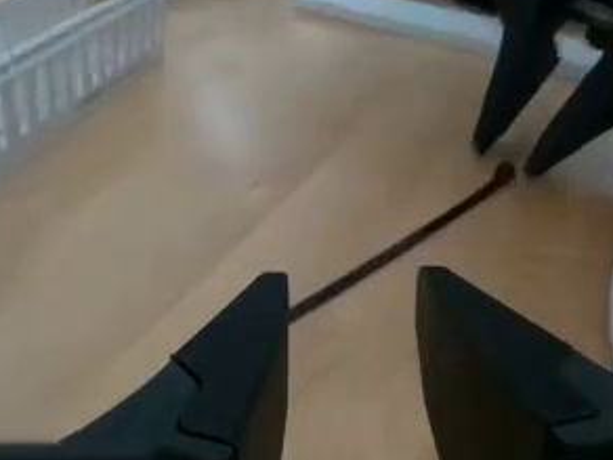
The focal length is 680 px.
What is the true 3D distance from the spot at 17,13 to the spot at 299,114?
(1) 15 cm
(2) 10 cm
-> 1
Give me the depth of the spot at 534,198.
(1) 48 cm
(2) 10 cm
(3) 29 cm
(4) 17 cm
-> 3
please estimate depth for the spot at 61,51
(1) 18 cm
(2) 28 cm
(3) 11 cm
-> 2
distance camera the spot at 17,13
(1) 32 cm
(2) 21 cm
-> 1
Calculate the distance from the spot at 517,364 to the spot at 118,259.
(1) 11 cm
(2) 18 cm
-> 2
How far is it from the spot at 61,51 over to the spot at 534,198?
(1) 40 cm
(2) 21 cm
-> 2
